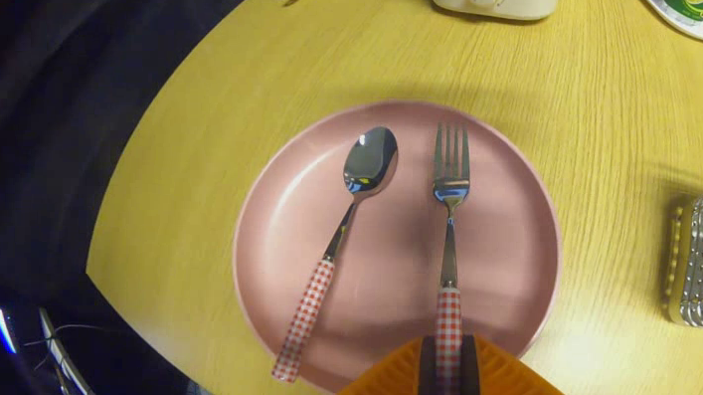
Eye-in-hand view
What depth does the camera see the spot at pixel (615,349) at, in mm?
129mm
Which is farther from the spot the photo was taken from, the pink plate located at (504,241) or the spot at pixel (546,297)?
the pink plate located at (504,241)
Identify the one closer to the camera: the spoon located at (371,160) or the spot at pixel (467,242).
the spot at pixel (467,242)
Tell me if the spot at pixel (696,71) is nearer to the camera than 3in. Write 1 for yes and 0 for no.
0
